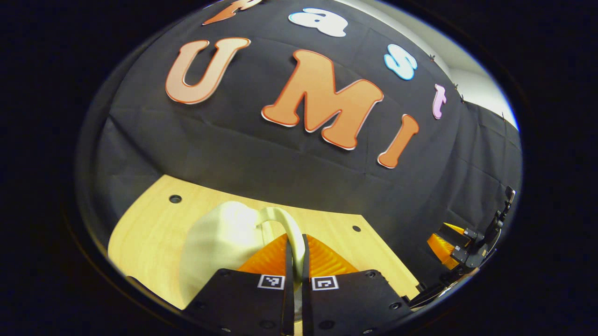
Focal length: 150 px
Would the point at (347, 101) be farther from the viewpoint than the white pitcher @ (219, 243)? Answer yes or no.
=> yes
Would the point at (199, 88) be farther from the viewpoint than the point at (339, 241)? Answer yes or no.
=> no
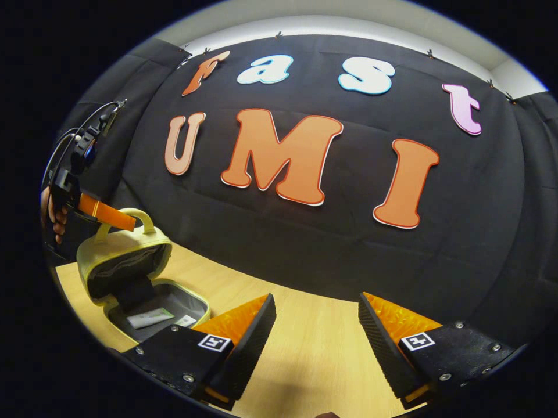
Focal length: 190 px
Would the point at (215, 143) be farther from the viewpoint than the bench @ (300, 349)? Answer yes or no.
=> yes
Would the point at (270, 258) be farther from the viewpoint than the point at (326, 152)? Answer yes or no.
=> yes
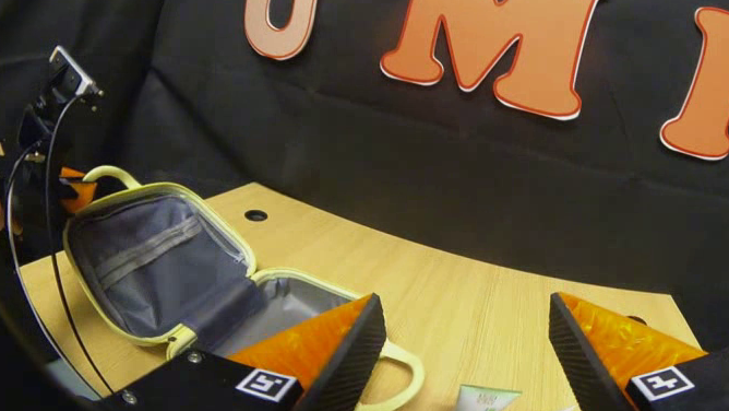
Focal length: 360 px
Would the point at (624, 162) be farther from the viewpoint than the table @ (469, 297)? Answer yes or no.
=> no
Would the small white-green tube @ (476, 407) be farther from the viewpoint than the point at (719, 163)? Answer yes or no.
=> no
